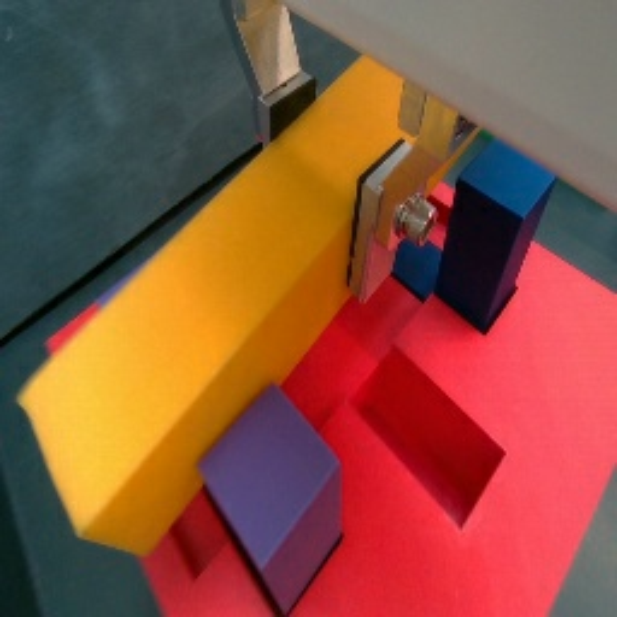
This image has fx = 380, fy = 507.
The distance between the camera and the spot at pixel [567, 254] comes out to 28 cm.
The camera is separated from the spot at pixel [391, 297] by 21 cm.
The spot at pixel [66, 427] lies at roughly 9 cm from the camera.
